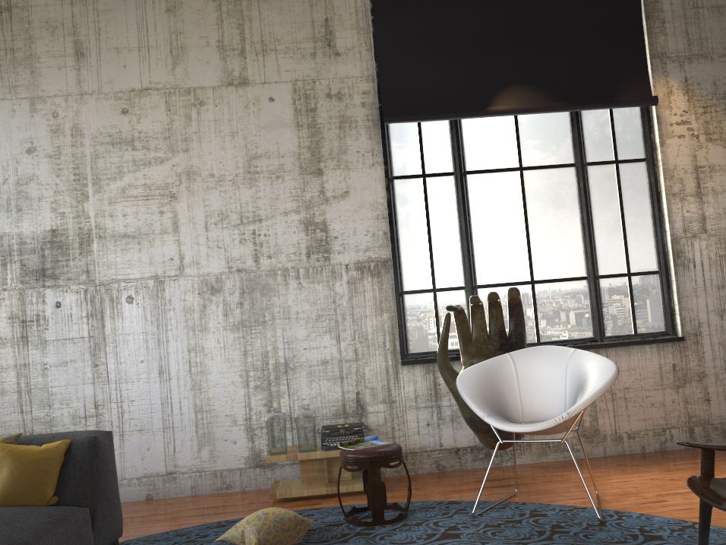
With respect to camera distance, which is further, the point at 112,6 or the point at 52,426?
the point at 112,6

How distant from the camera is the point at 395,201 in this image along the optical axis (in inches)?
239

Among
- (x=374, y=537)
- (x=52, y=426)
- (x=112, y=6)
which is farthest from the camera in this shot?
(x=112, y=6)

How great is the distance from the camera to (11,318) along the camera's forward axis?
18.6ft

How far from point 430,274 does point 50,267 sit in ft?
10.8

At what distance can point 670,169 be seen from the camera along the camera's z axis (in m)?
6.12

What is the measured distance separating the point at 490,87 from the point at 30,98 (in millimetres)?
4034

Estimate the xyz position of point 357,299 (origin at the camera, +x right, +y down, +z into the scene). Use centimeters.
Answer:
(-5, 23, 585)

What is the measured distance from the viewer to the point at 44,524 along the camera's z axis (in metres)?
2.79

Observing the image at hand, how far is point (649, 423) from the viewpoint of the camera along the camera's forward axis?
586cm

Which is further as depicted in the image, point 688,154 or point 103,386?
point 688,154

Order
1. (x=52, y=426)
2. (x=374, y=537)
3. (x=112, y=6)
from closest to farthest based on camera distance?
(x=374, y=537) < (x=52, y=426) < (x=112, y=6)

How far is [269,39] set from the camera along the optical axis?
6055mm

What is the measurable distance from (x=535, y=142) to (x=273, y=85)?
7.92 feet

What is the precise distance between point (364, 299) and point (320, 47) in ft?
7.49

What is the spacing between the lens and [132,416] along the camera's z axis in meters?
5.64

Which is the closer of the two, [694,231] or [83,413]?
[83,413]

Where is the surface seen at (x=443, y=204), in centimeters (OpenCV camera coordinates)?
(73, -61, 609)

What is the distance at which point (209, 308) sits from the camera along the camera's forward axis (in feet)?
18.9

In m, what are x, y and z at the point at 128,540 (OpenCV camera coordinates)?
(-1.54, 1.75, 4.34)

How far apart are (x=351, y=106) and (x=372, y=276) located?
5.01 feet

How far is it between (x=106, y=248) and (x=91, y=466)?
9.63 feet

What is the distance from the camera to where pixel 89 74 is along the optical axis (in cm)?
594
